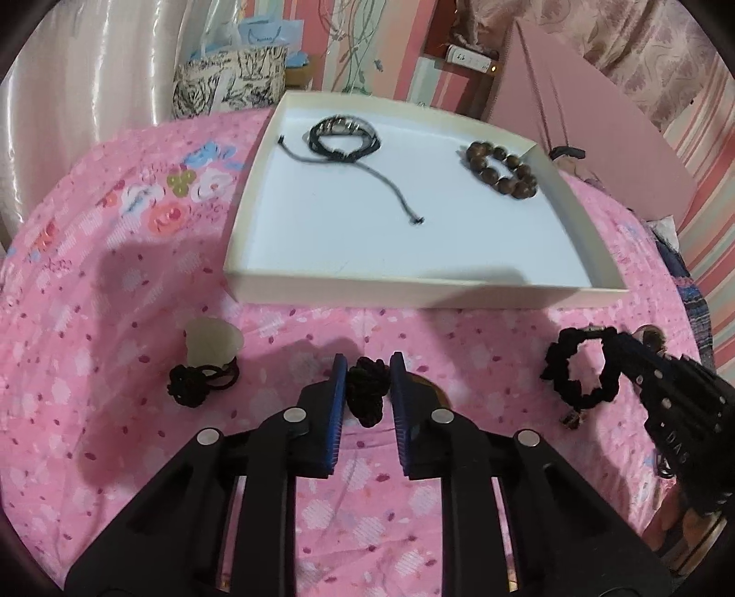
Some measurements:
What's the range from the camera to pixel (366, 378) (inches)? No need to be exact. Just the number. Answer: 5
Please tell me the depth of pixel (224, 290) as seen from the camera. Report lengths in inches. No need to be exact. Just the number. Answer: 6
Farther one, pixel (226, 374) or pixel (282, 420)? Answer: pixel (226, 374)
